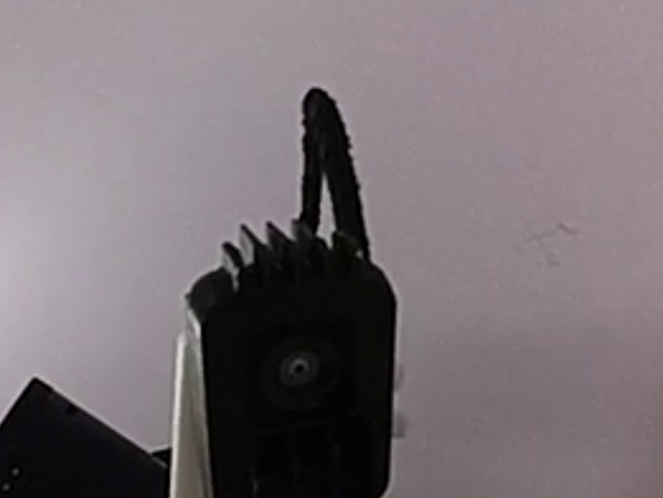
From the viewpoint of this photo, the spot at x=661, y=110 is 0.700 m away.
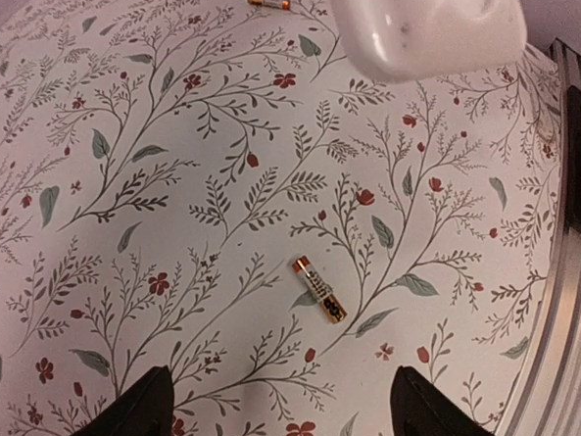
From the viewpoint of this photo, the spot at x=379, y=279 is 0.199 m away.
